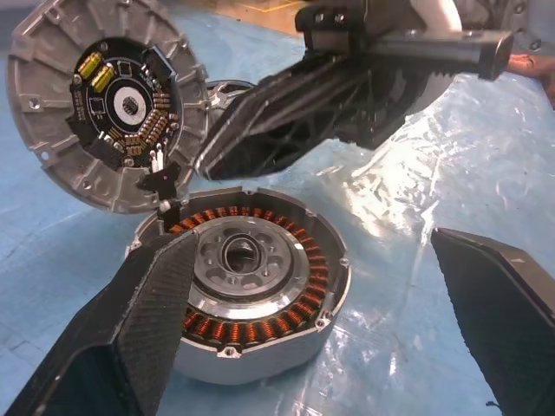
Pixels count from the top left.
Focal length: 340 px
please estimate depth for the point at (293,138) 11.2 centimetres
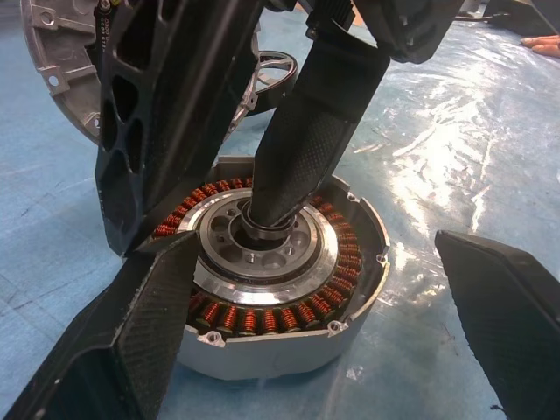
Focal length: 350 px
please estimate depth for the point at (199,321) 9.9 centimetres
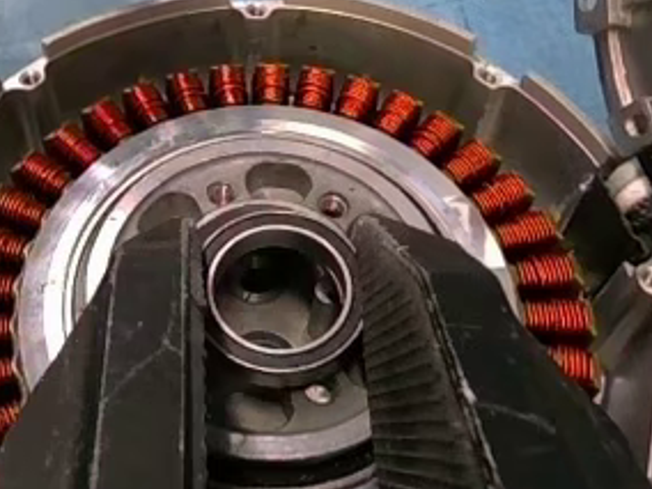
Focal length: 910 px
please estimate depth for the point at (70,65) 11.8 centimetres
